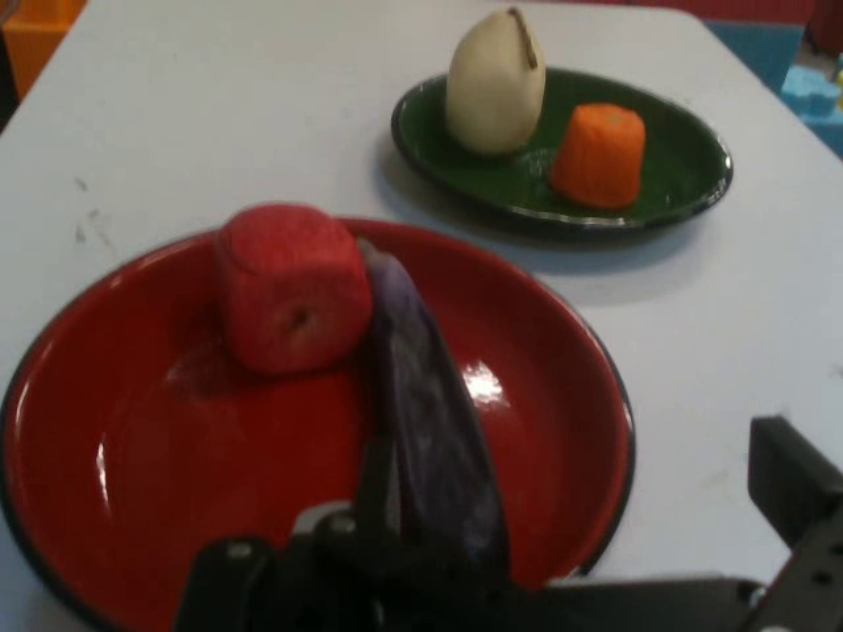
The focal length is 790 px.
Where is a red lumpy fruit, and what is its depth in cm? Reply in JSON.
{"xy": [294, 286], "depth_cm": 34.0}
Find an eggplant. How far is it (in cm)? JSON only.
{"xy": [452, 507], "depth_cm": 27.8}
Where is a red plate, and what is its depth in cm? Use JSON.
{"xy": [148, 450], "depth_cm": 32.6}
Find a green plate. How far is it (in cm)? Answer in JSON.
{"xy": [686, 174], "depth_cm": 53.4}
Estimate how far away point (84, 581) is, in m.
0.24
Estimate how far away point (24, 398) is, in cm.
29.6
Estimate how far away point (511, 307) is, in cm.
39.4
